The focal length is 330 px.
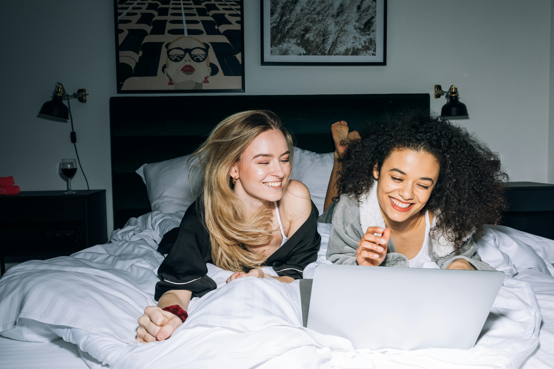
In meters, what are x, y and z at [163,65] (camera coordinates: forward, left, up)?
(2.40, 0.83, 0.86)

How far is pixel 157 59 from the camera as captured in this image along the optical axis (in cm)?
239

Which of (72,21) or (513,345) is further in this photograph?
(72,21)

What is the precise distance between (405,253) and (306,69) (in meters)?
1.70

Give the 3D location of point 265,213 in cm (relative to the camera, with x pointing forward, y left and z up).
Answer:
(126, 5, -11)

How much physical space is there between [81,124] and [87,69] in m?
0.40

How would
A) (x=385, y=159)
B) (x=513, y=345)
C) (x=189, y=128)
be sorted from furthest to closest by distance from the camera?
(x=189, y=128), (x=385, y=159), (x=513, y=345)

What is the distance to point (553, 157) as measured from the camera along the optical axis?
102 inches

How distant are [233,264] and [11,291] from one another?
2.04ft

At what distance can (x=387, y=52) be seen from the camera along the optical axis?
2.53m

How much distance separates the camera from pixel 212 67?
7.98ft

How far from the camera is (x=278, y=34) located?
243 centimetres

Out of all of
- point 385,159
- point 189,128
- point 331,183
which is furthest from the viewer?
point 189,128

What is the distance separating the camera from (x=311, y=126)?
2.38m

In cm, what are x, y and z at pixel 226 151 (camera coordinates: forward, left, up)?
(118, 18, 12)

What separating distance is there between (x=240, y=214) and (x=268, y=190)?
0.16 meters

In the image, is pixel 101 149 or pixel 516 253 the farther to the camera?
pixel 101 149

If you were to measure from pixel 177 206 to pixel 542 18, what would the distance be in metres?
3.07

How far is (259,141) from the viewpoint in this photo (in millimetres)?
1147

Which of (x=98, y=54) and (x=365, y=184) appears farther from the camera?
(x=98, y=54)

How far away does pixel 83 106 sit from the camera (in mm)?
2426

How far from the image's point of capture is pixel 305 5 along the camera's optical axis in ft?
7.90

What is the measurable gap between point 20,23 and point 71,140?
887mm
